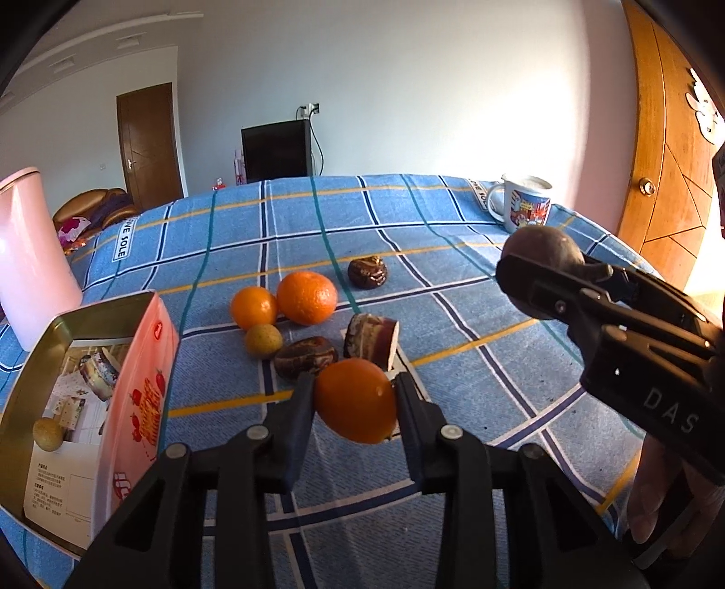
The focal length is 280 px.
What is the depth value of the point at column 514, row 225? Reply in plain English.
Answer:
398 mm or so.
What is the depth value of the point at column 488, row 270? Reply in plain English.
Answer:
288 mm or so.
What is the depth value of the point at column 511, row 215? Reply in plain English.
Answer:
393 mm or so.
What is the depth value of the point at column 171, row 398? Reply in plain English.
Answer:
154 mm or so.
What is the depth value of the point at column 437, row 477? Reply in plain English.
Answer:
63 mm or so.
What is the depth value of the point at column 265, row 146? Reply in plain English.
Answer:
1580 mm or so.
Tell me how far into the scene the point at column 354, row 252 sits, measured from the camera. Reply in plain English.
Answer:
Estimated at 314 mm.
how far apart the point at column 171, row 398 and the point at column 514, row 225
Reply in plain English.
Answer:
About 509 mm.
